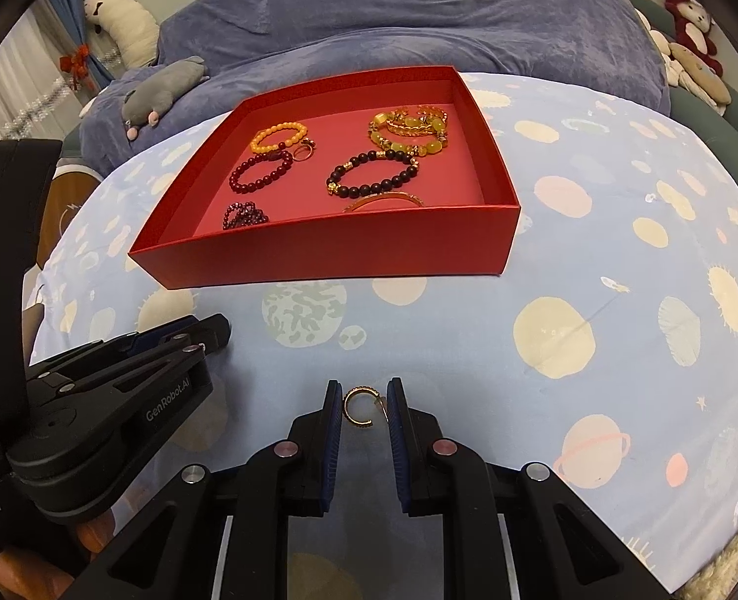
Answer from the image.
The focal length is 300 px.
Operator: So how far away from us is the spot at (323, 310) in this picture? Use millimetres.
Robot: 166 millimetres
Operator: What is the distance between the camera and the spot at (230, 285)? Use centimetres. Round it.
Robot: 19 centimetres
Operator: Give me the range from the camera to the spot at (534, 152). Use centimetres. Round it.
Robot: 22 centimetres
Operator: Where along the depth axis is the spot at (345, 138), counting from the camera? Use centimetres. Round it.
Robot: 27 centimetres
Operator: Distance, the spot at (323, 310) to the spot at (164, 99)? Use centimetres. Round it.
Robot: 120 centimetres
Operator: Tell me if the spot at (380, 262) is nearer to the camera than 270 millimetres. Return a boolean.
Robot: true
